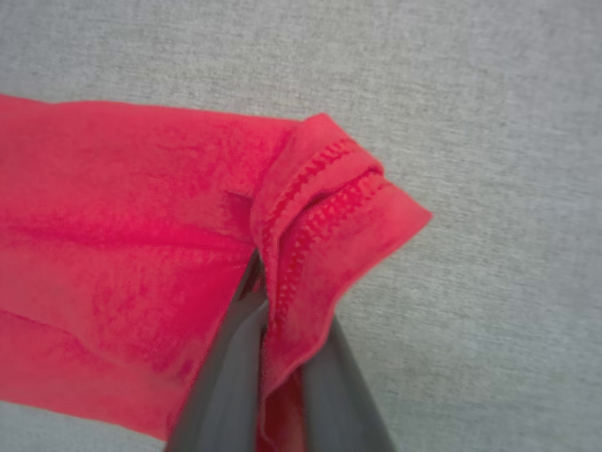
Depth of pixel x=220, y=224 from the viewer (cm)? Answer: Roughly 11.6 cm.
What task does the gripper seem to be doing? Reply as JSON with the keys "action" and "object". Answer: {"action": "folding or picking up", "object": "red cloth"}
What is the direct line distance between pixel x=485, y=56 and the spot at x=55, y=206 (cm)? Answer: They're about 18.0 cm apart.
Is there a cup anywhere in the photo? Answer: No, there isn't.
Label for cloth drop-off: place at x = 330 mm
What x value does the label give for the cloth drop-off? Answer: 330 mm
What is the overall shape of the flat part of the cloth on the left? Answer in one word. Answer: Rectangular
